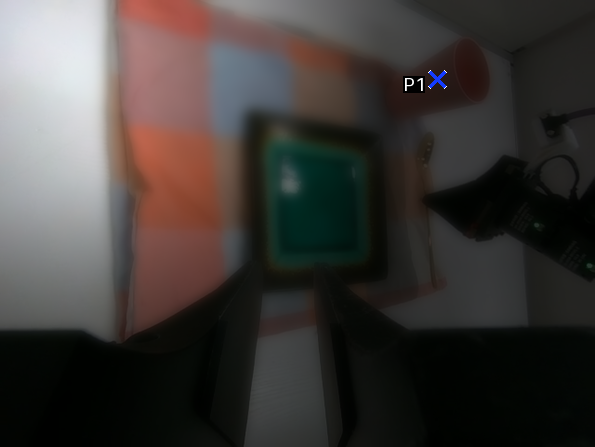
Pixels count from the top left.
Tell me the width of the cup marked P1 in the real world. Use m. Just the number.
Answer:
0.072
